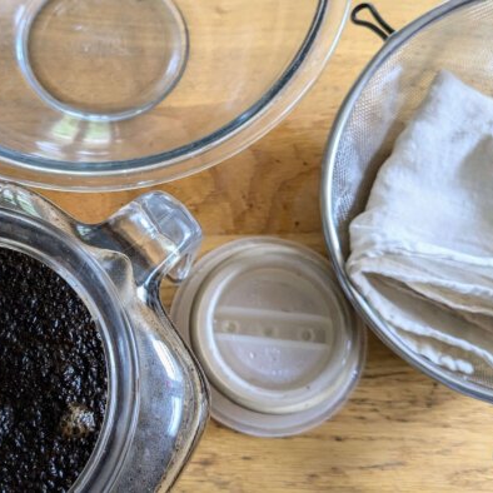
Q: Tell me the distance from the viewpoint to the pitcher handle located at (x=152, y=238). Round it.
A: roughly 52 centimeters
Q: How far away does the plastic lid located at (x=270, y=335) sit from the point where this was shot? Round it.
A: roughly 62 centimeters
Q: Pixel (x=459, y=416) — depth? Round it.
A: roughly 61 centimeters
Q: Estimate the distance from the camera to pixel (x=350, y=169). Round it.
A: roughly 63 centimeters
Q: how far is it the pitcher handle located at (x=152, y=238) to the plastic lid located at (x=270, y=335)
Round it.
A: roughly 13 centimeters
